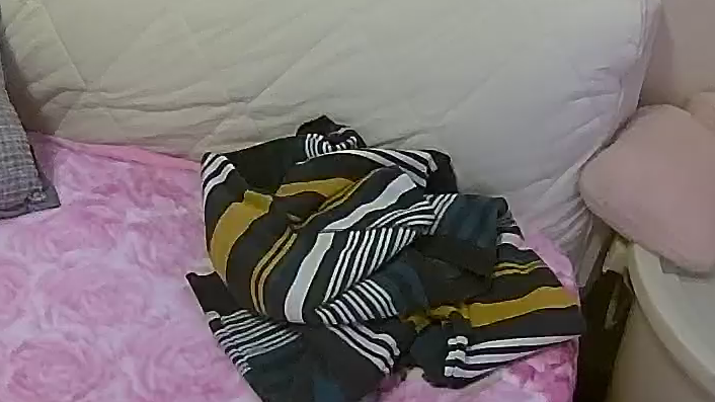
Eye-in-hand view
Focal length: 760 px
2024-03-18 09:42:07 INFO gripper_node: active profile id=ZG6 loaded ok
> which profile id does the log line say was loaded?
profile id ZG6
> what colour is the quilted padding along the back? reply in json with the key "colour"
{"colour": "off-white"}
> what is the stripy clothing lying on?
it's lying on a pink cover with a rose pattern.
> In the real world, how wide is the crumpled striped garment near (375,259)? Use cm. Roughly is fine. Return JSON.
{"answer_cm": 34}
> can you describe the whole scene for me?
a crumpled garment with black, white, mustard and dark teal stripes lies on a pink rose-patterned cover. behind it is an off-white quilted backing, with part of a grey checked item at the left edge. on the right there's a soft-looking pink item by a pale rounded surface.
> Depth to the crumpled striped garment near (375,259), please. Use cm. Roughly is fine. Return JSON.
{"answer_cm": 73}
